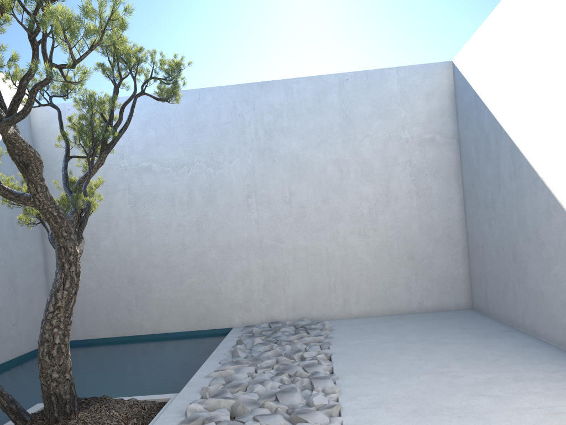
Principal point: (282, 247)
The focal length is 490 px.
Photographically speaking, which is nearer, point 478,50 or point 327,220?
point 478,50

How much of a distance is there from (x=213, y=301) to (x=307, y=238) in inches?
51.5

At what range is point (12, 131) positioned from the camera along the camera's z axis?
2.31 metres

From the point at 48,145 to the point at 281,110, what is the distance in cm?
274

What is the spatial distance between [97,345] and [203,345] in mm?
1385

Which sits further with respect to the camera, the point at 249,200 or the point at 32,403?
the point at 249,200

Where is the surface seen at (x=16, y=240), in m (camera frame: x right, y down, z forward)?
(-2.84, -0.07, 5.21)

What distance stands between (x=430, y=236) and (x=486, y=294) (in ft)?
2.87

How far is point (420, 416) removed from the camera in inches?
98.9

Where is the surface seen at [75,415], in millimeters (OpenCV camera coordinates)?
(-1140, 918, 2686)

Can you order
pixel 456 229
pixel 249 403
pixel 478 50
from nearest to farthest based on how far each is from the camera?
pixel 249 403
pixel 478 50
pixel 456 229

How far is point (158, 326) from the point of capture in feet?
18.6

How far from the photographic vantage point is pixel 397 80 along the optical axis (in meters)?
5.44

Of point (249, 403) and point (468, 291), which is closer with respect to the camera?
point (249, 403)

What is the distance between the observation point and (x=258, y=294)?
559cm

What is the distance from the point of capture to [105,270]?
5.69 meters

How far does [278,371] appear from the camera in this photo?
3.54 meters

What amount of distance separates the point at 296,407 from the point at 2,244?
3.76 meters

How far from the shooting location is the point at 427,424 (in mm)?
2407

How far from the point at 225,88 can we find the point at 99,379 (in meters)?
3.38

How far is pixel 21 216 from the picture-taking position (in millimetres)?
3655

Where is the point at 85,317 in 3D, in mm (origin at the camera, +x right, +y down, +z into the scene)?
(-2303, 816, 5714)

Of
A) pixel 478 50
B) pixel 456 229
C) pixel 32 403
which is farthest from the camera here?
pixel 456 229
